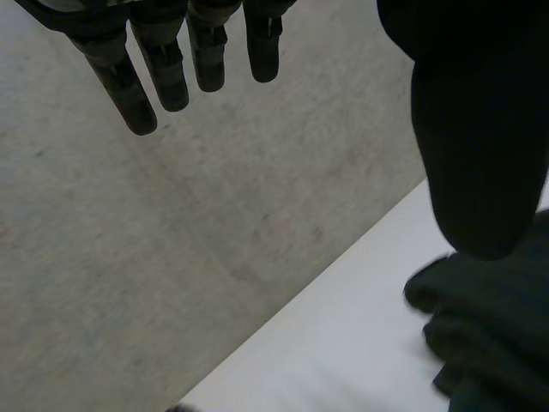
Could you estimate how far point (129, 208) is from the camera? 0.608 metres
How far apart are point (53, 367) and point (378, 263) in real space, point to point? 0.557 metres
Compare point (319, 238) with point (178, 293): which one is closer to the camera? point (178, 293)
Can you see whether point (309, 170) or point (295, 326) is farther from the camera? point (309, 170)
